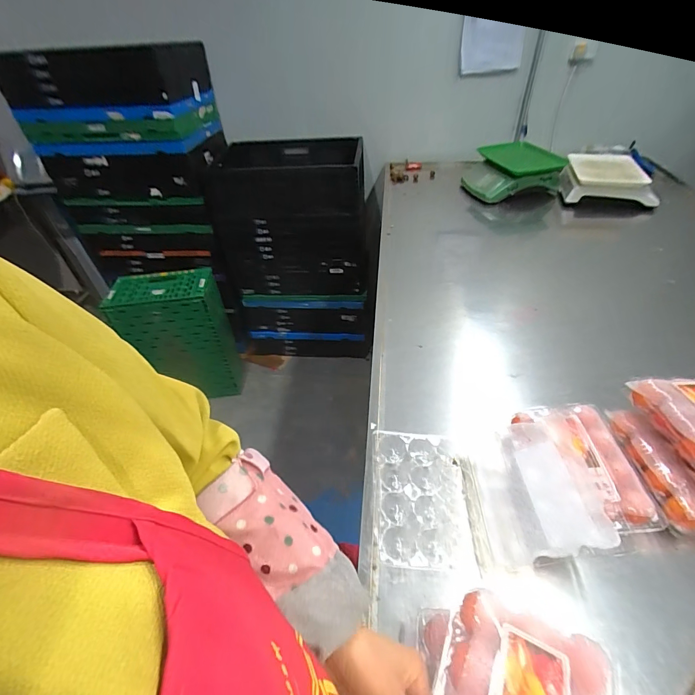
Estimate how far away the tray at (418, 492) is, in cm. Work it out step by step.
Edges: (424, 435), (424, 569)
Actual size ≈ 19.9 cm
Size in pixels = 569 − 435 = 134 px
Focal length ≈ 370 px
Depth = focal length × actual size ÷ size in pixels = 370 × 19.9 ÷ 134 = 54.9 cm
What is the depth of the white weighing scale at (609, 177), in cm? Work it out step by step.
Edges: (558, 191), (656, 195)
Actual size ≈ 33.3 cm
Size in pixels = √((656 − 558)² + (195 − 191)²) = 98 px
Depth = focal length × actual size ÷ size in pixels = 370 × 33.3 ÷ 98 = 125.7 cm
